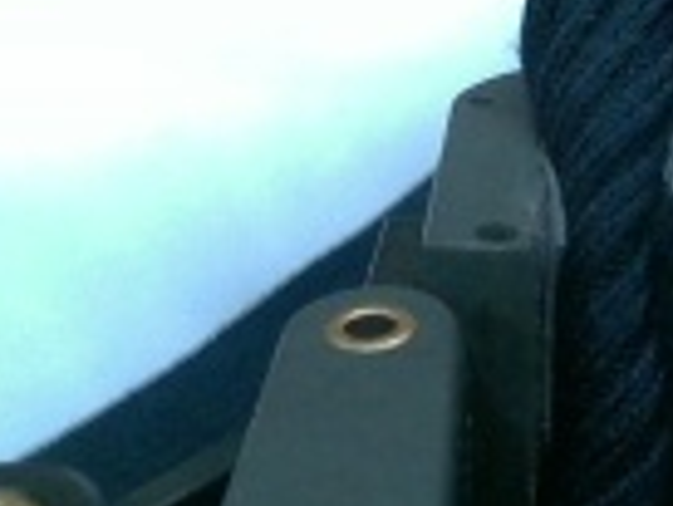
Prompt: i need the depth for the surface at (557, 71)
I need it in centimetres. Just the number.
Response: 9.9

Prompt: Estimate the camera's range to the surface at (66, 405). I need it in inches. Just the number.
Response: 8.3

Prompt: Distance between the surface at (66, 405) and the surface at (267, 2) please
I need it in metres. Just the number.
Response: 0.127

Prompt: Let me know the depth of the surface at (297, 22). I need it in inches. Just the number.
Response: 11.2

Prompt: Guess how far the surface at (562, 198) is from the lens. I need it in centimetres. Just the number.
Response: 9.4

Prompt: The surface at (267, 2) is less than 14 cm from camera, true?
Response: Nope.

